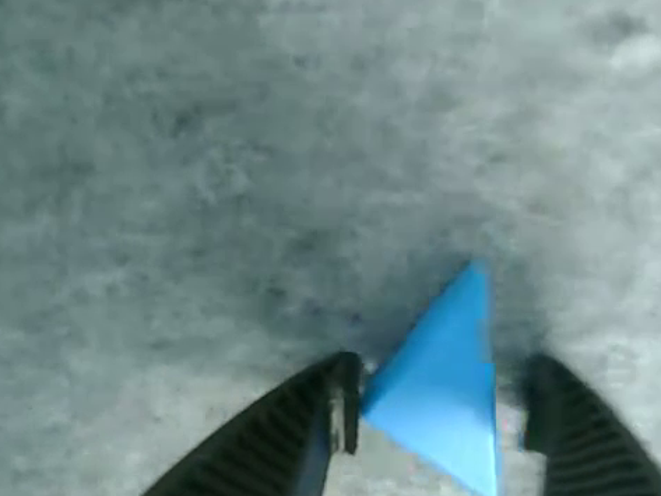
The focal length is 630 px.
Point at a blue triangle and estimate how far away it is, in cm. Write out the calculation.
Position in the image: (447, 356)
Edges: (364, 392), (495, 383)
Size in the image = sqrt((495 - 364)**2 + (392 - 383)**2) = 131 px
Real size ~ 2.3 cm
Distance = focal length * real size / size in the image = 630 * 2.3 / 131 = 11.1 cm
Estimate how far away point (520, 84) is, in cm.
10.3
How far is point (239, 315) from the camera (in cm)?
11.3
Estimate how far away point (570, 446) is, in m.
0.10
